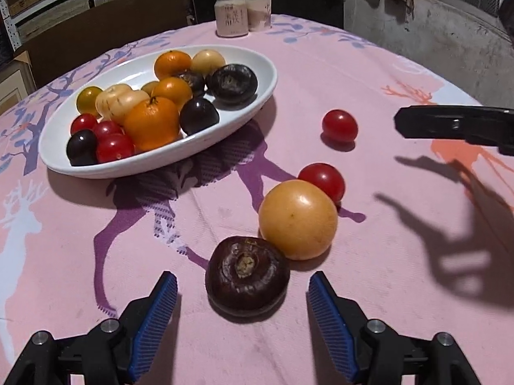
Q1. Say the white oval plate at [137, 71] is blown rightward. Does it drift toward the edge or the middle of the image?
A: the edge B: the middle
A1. B: the middle

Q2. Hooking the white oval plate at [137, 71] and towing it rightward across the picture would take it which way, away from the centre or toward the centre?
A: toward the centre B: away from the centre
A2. A: toward the centre

